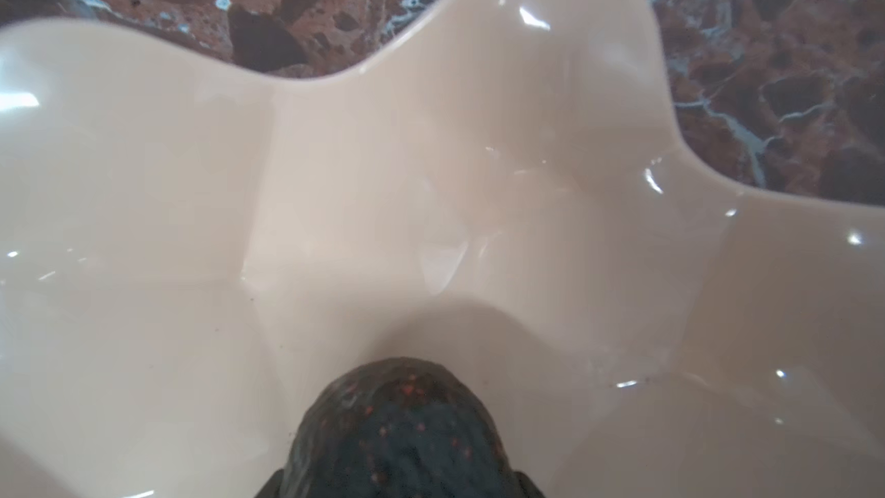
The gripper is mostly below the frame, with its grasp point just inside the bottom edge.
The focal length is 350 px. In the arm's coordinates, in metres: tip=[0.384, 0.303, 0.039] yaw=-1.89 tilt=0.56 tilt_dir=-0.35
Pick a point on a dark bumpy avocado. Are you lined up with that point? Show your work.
Dark bumpy avocado: pixel (400, 446)
Spot straight below the gripper: (391, 485)
Gap right in the picture ≈ 0.001 m
Gap up in the picture ≈ 0.019 m
Picture right, in the arm's axes = (cos(yaw), sin(yaw)) = (cos(-1.89), sin(-1.89)) = (-0.314, -0.949)
Picture up, in the arm's axes = (-sin(yaw), cos(yaw)) = (0.949, -0.314)
Move = gap right × picture right + gap up × picture up = 0.001 × (-0.314, -0.949) + 0.019 × (0.949, -0.314) = (0.018, -0.007) m
Target = tip + move = (0.384, 0.303) + (0.018, -0.007) = (0.402, 0.296) m
Length of the move = √(0.018² + (-0.007)²) = 0.019 m
Lined up (within 0.02 m)? 0.019 < 0.02, so yes
